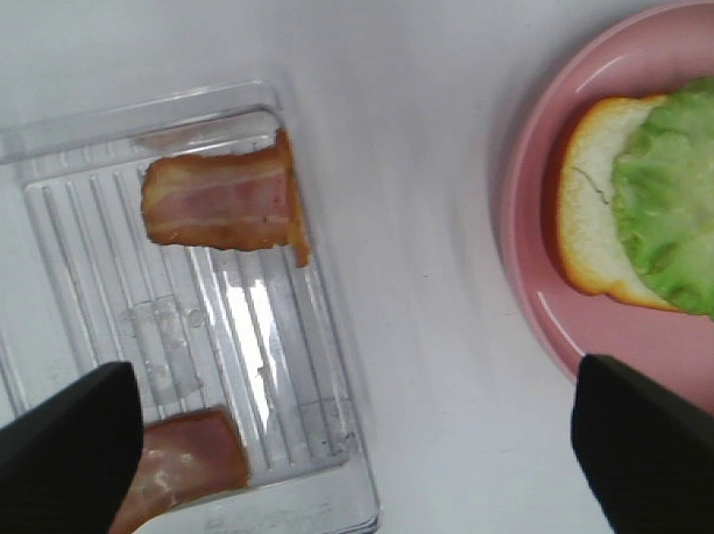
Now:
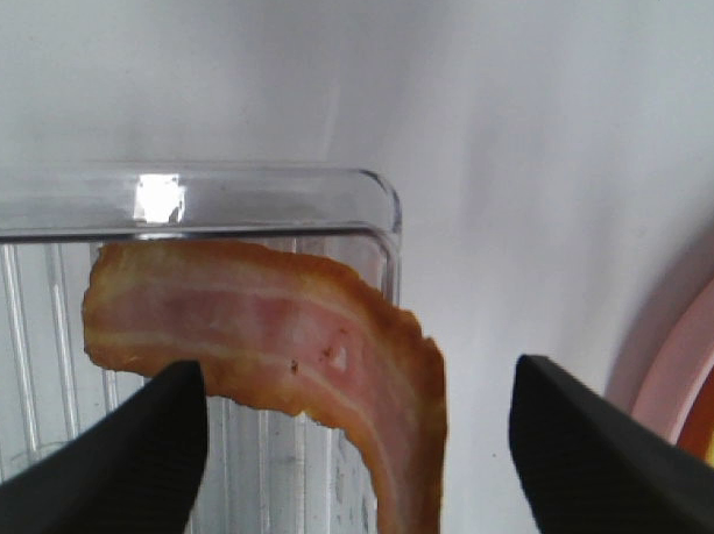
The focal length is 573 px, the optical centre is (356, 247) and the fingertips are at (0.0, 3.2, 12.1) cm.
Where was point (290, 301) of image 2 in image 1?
[253, 181]
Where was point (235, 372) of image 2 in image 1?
[233, 232]
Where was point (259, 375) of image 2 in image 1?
[246, 230]
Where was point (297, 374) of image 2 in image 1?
[267, 222]
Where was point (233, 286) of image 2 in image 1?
[221, 182]
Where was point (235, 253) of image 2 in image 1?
[218, 162]
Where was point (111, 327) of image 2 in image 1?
[159, 220]
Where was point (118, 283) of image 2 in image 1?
[157, 193]
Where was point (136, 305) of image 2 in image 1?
[170, 205]
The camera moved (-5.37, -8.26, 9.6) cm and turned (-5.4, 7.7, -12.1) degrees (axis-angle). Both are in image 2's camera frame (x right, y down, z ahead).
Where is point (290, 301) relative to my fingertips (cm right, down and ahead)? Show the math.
Same point in image 1: (253, 181)
Lens distortion: small
Corrected for the turn = (253, 181) rotated by (5.4, -7.7, 12.1) degrees = (192, 93)
Shift in y = 93 - 301 = -208 px
Pixels from centre = 93 - 247 = -154 px
Depth = (focal length × move down - pixels from centre × move ahead) / shift = (573 × (-8.26) - (-154) × 9.6) / (-208) = (-4732.98 - (-1478.4)) / (-208) = -3254.58 / (-208) = 15.6 cm
Right of the camera = (x - centre x) × depth / focal length = (290 - 356) × 15.6 / 573 = -1.8 cm
Down from the camera = (y - centre y) × depth / focal length = (301 - 247) × 15.6 / 573 = 1.5 cm
From the fingertips = (right, down, depth) - fingertips = (-1.8, 1.5, 15.6) - (0.0, 3.2, 12.1) = (-1.8, -1.7, 3.5) cm
Would closing now pinch that exact spot? no
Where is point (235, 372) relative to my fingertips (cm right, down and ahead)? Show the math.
Same point in image 1: (233, 232)
Lens distortion: small
Corrected for the turn = (233, 232) rotated by (5.4, -7.7, 12.1) degrees = (161, 141)
Shift in y = 141 - 372 = -231 px
Pixels from centre = 141 - 247 = -106 px
Depth = (focal length × move down - pixels from centre × move ahead) / shift = (573 × (-8.26) - (-106) × 9.6) / (-231) = (-4732.98 - (-1017.6)) / (-231) = -3715.38 / (-231) = 16.1 cm
Right of the camera = (x - centre x) × depth / focal length = (235 - 356) × 16.1 / 573 = -3.4 cm
Down from the camera = (y - centre y) × depth / focal length = (372 - 247) × 16.1 / 573 = 3.5 cm
From the fingertips = (right, down, depth) - fingertips = (-3.4, 3.5, 16.1) - (0.0, 3.2, 12.1) = (-3.4, 0.3, 4.0) cm
Would closing now pinch that exact spot? no
